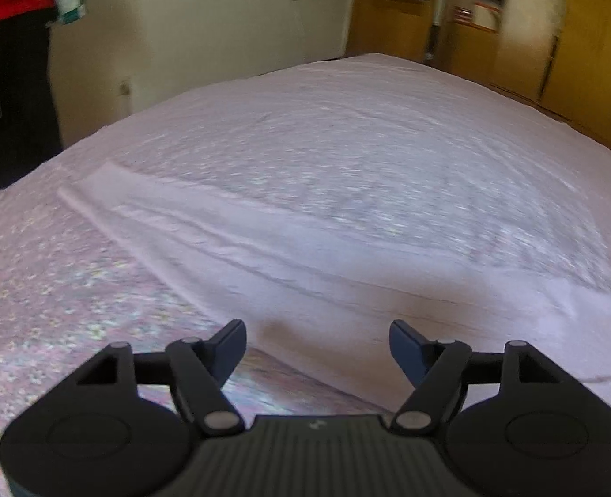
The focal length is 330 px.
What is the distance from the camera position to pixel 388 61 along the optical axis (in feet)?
3.597

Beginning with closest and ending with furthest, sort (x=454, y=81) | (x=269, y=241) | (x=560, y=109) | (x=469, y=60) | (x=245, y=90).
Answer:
(x=269, y=241)
(x=245, y=90)
(x=454, y=81)
(x=560, y=109)
(x=469, y=60)

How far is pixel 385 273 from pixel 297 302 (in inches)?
3.11

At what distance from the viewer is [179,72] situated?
165.4cm

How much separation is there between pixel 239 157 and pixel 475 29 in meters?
2.934

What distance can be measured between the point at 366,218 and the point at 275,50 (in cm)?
247.2

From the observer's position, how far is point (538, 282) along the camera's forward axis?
0.870 ft

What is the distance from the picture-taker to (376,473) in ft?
0.151

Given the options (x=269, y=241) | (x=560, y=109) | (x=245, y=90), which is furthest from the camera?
(x=560, y=109)

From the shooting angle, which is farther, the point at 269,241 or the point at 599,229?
the point at 599,229

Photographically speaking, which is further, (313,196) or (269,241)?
(313,196)

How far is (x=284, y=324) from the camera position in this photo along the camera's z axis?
221 millimetres

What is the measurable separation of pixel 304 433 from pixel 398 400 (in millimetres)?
148

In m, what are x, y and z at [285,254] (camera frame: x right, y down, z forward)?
(-0.017, 0.005, 0.273)

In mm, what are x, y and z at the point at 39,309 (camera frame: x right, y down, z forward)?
(-215, 47, 199)

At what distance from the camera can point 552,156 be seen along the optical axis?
59.9 centimetres

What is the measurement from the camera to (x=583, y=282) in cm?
27.2

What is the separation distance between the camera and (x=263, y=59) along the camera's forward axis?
219.3 centimetres

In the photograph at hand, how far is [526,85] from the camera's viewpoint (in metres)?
2.010

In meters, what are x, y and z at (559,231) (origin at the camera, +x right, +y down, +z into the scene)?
(0.338, -0.025, 0.346)

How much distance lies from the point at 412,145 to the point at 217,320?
39.8cm

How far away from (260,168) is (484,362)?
33.2 cm

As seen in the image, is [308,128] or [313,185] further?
[308,128]
